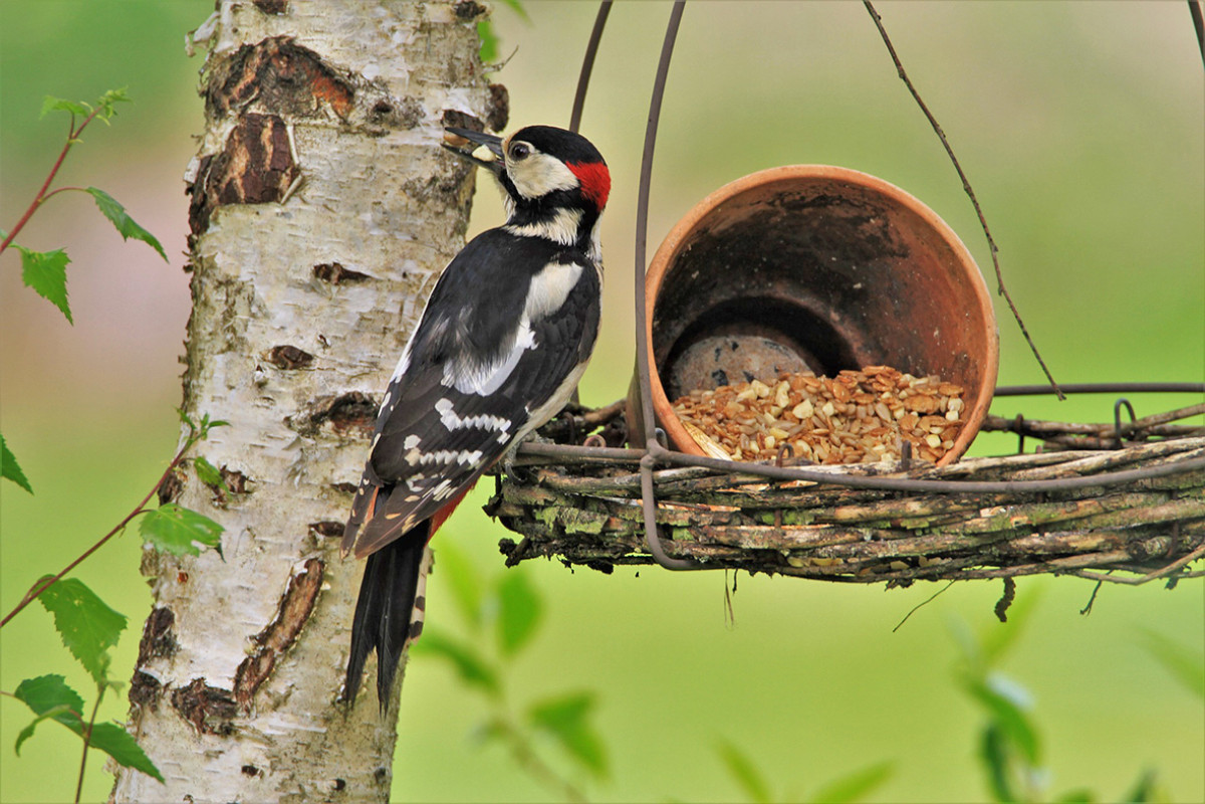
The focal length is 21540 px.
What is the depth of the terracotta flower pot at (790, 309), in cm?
802.9
